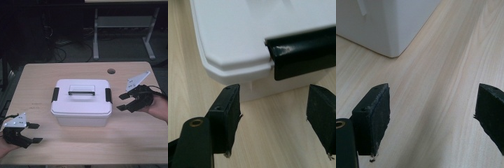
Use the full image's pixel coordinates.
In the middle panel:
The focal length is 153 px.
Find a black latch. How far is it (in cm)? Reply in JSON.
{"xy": [306, 52], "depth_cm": 12.8}
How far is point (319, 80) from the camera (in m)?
0.265
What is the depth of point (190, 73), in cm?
26.9
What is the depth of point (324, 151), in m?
0.233
